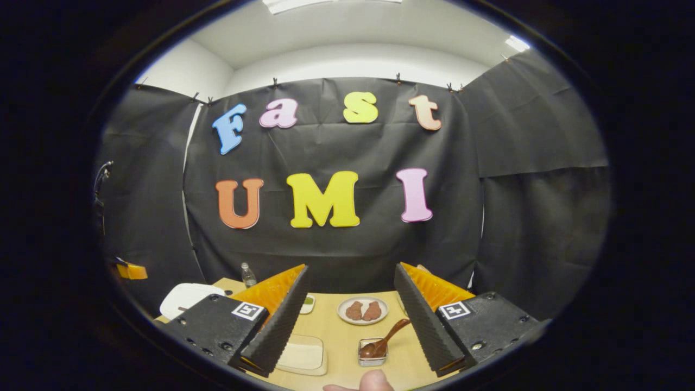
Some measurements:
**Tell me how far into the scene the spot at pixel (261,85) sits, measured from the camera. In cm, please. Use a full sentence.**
From the viewpoint of this photo, the spot at pixel (261,85) is 90.4 centimetres away.

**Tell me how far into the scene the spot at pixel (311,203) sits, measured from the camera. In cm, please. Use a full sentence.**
From the viewpoint of this photo, the spot at pixel (311,203) is 87.6 centimetres away.

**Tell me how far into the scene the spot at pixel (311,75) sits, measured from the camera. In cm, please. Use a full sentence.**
From the viewpoint of this photo, the spot at pixel (311,75) is 96.6 centimetres away.

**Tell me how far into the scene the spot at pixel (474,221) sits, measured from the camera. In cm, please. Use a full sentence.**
From the viewpoint of this photo, the spot at pixel (474,221) is 82.9 centimetres away.

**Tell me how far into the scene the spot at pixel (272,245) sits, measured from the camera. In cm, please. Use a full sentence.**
From the viewpoint of this photo, the spot at pixel (272,245) is 84.7 centimetres away.

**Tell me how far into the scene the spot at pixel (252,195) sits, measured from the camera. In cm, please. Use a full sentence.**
From the viewpoint of this photo, the spot at pixel (252,195) is 86.0 centimetres away.

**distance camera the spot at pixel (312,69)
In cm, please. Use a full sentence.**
The distance from the camera to the spot at pixel (312,69) is 97.7 centimetres.

